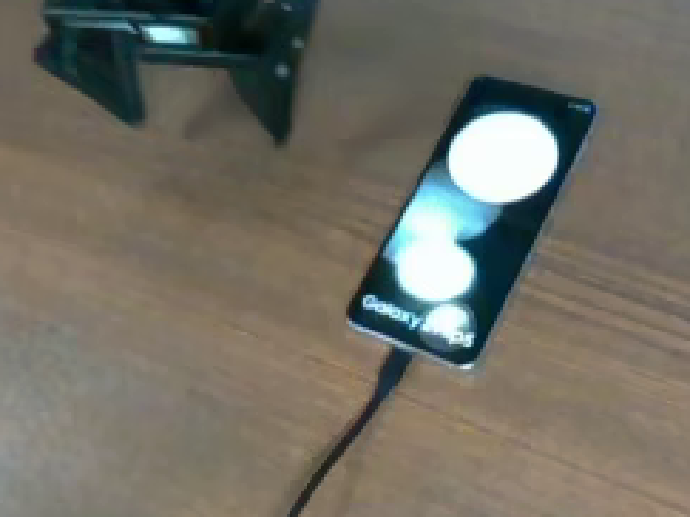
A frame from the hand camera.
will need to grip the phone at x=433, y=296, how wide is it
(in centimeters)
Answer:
~6.7 cm
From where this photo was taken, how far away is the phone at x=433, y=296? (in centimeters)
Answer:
~46.3 cm
